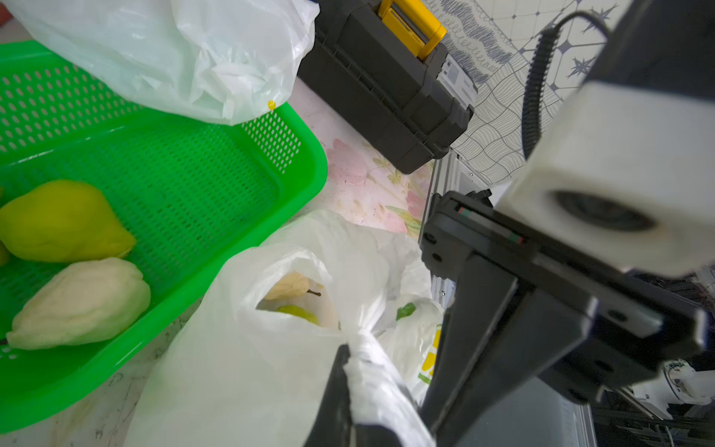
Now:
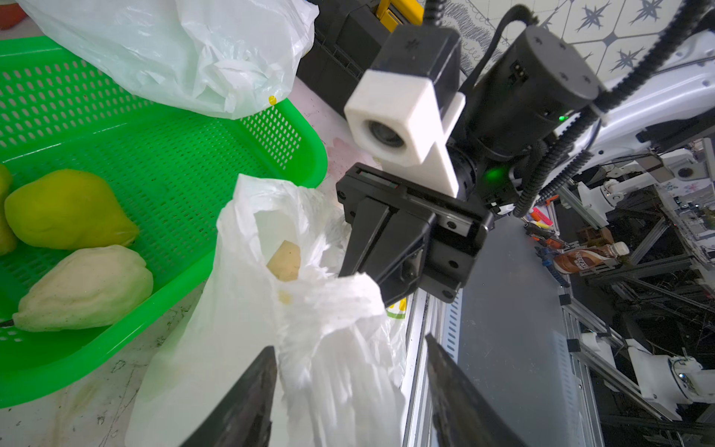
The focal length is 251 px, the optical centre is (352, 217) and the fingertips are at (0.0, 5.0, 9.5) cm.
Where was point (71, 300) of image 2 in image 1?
[67, 317]
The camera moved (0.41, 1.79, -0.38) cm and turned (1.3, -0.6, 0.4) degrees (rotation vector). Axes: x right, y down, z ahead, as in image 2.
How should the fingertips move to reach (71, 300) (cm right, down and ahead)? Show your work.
Same point in image 1: (67, 317)
Lens distortion: small
With the camera's turn undone = (67, 317) rotated by (-1.3, 0.6, -0.4) degrees = (71, 324)
Shift in y = 324 - 300 = 24 px
Pixels from centre = 324 - 217 = 107 px
Depth = (focal length · move down - pixels from centre · move ahead) / shift = (251 · 1.79 - 107 · (-0.38)) / 24 = (449.29 - (-40.66)) / 24 = 489.95 / 24 = 20.4 cm
Right of the camera ≈ -22.8 cm
Down from the camera ≈ 6.3 cm
From the fingertips = (right, down, depth) - fingertips = (-22.8, 6.3, 20.4) - (0.0, 5.0, 9.5) = (-22.8, 1.3, 10.9) cm
If I closed now, would that point be between the fingertips? no
